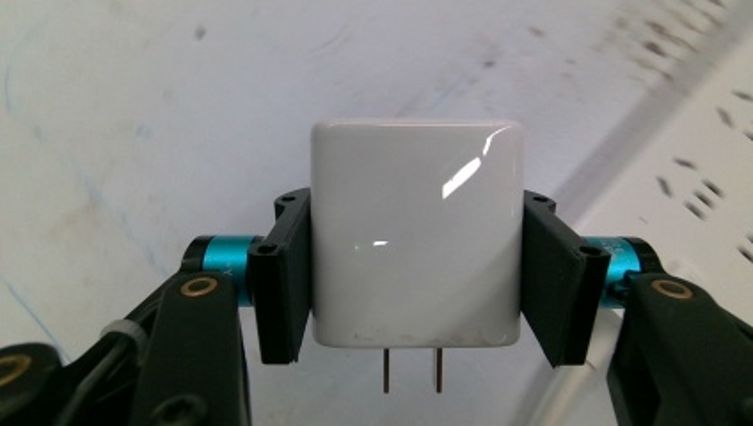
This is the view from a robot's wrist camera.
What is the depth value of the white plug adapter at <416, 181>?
About 8.8 centimetres.
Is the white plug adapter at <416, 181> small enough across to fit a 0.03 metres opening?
No.
